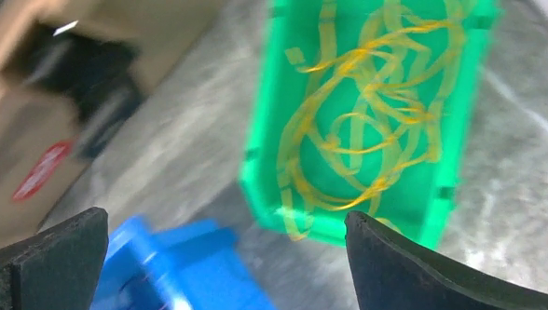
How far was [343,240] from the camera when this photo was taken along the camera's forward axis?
274 millimetres

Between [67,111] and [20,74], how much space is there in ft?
0.264

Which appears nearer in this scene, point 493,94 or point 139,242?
point 139,242

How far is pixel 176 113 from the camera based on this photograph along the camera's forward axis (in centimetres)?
36.5

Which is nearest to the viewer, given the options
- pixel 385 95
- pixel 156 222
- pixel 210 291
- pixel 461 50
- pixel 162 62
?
pixel 461 50

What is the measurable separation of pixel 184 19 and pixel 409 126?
18.5cm

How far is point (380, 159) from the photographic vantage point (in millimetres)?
301

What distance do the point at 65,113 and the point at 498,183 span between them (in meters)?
0.311

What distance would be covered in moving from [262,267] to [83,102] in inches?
7.73

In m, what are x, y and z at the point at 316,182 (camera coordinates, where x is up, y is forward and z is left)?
(-0.022, 0.314, -0.032)

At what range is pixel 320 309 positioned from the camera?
12.72 inches

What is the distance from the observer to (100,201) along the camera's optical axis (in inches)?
15.60

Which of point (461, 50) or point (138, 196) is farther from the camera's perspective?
point (138, 196)

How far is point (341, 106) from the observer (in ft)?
1.010

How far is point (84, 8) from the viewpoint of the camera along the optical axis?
0.655 ft

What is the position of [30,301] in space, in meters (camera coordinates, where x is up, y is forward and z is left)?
(-0.034, 0.088, 0.057)

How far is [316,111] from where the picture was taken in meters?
0.312

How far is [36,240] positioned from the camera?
10.2 centimetres

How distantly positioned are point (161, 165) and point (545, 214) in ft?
0.980

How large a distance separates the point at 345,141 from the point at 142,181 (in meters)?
0.196

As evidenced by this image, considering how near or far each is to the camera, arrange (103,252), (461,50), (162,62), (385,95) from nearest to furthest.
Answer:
(103,252), (461,50), (385,95), (162,62)

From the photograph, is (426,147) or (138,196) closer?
(426,147)

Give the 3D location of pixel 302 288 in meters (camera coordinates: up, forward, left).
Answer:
(-0.108, 0.328, -0.022)
